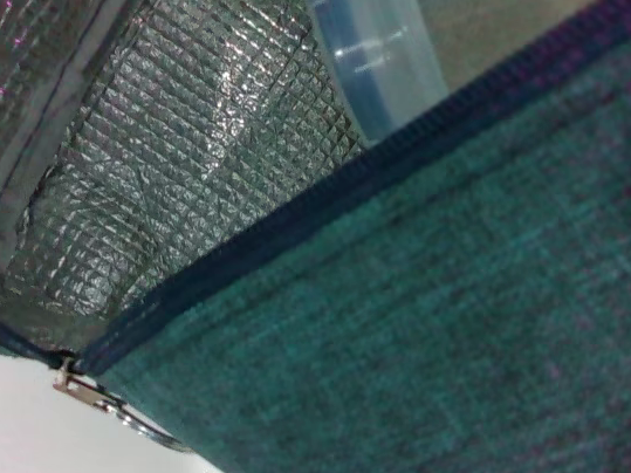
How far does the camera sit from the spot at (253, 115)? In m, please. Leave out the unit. 0.249
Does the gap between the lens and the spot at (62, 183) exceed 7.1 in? Yes
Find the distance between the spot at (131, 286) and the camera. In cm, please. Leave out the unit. 25.1
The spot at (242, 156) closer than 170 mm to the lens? No
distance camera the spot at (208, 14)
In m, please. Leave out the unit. 0.243
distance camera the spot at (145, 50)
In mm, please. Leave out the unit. 242
